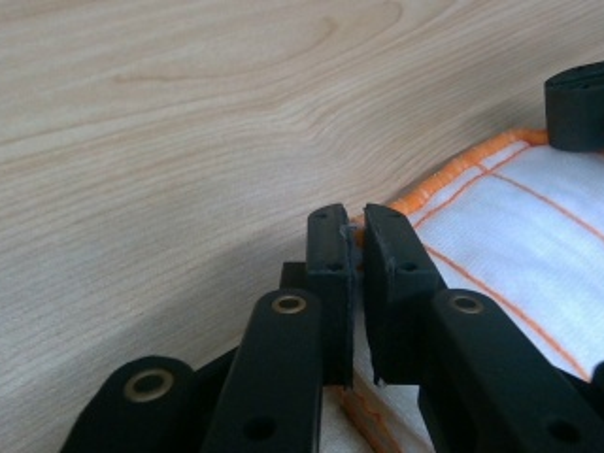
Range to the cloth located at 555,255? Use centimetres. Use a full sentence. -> From the viewpoint of this photo, the cloth located at 555,255 is 10.5 centimeters away.
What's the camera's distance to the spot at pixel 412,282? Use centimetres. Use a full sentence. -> The camera depth at the spot at pixel 412,282 is 7.6 centimeters.
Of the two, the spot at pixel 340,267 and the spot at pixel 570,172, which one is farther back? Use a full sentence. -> Given the spot at pixel 340,267 and the spot at pixel 570,172, the farther one from the lens is the spot at pixel 570,172.
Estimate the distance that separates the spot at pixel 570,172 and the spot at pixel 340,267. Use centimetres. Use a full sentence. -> Measured in 3D, the distance from the spot at pixel 570,172 to the spot at pixel 340,267 is 10.7 centimeters.
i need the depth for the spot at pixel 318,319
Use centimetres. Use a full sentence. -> The photo places the spot at pixel 318,319 at a depth of 6.9 centimeters.
